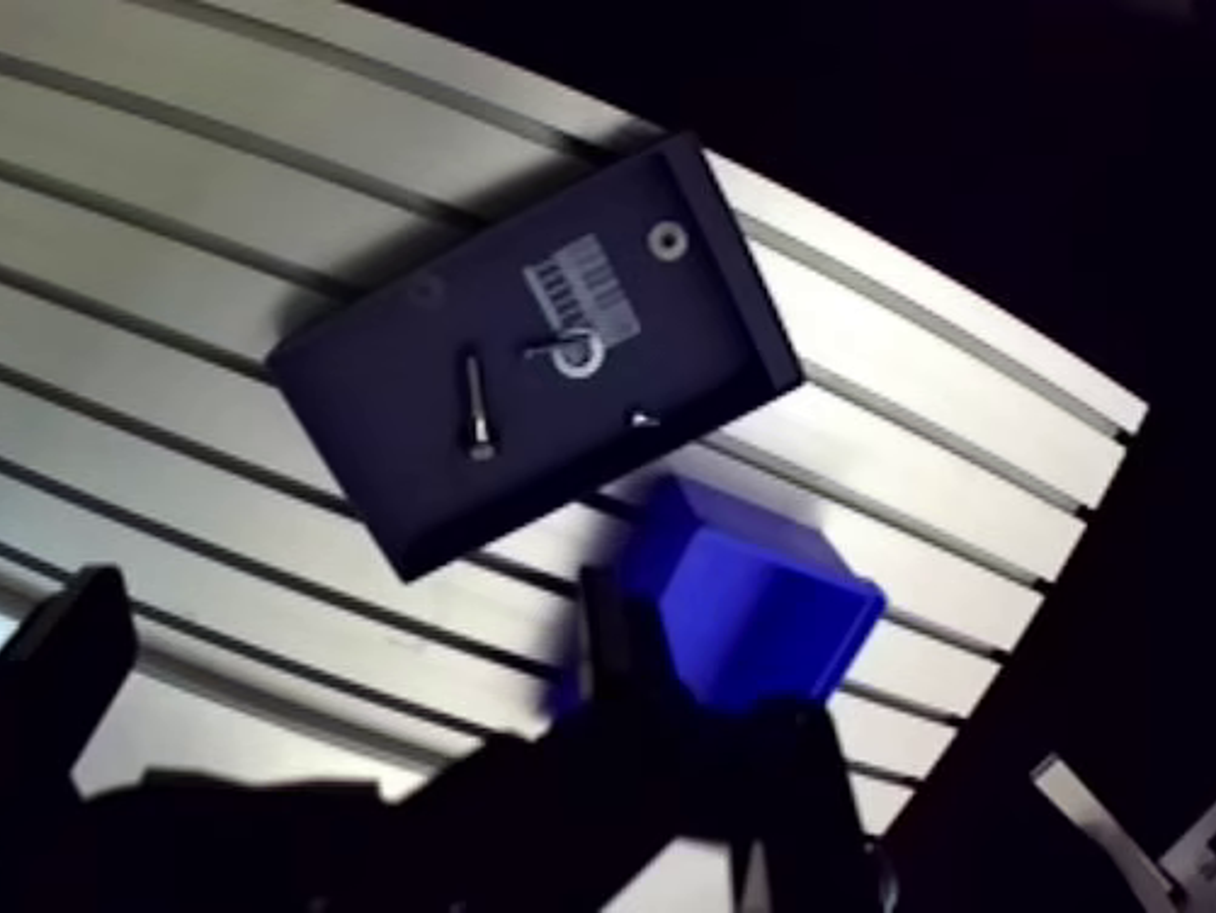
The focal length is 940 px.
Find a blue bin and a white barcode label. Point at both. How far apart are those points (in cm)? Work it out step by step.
Blue bin: pixel (770, 613), depth ~ 47.4 cm
White barcode label: pixel (571, 280), depth ~ 40.9 cm
Gap across the image ~ 19.3 cm
Depth gap = 47.4 - 40.9 = 6.5 cm
Straight-line distance = sqrt(gap across the image**2 + depth gap**2) = sqrt(19.3**2 + 6.5**2) = 20.4 cm
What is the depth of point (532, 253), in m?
0.405
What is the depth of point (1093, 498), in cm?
46.0
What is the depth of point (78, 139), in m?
0.382
